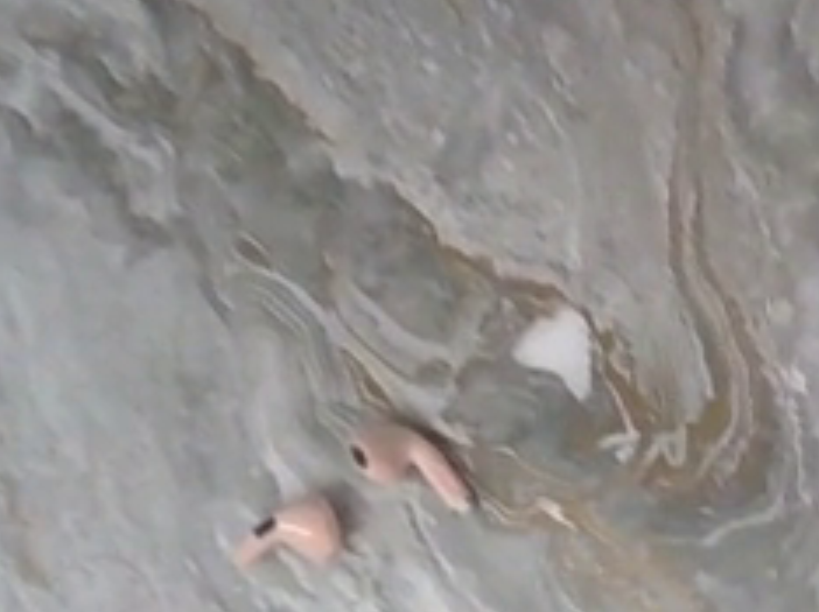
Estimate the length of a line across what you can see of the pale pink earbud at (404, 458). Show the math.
Physical size: about 2.8 cm
Endpoints: (352, 440), (464, 479)
Apparent size = sqrt((464 - 352)^2 + (479 - 440)^2) = 119 px
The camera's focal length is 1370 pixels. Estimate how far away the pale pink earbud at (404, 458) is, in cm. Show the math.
Depth = focal length * physical size / apparent size = 1370 * 2.8 / 119 = 32.2 cm
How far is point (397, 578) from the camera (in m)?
0.327
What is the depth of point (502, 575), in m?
0.317
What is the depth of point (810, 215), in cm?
30.4
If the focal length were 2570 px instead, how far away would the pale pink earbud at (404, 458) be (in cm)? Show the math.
Depth = focal length * physical size / apparent size = 2570 * 2.8 / 119 = 60.5 cm
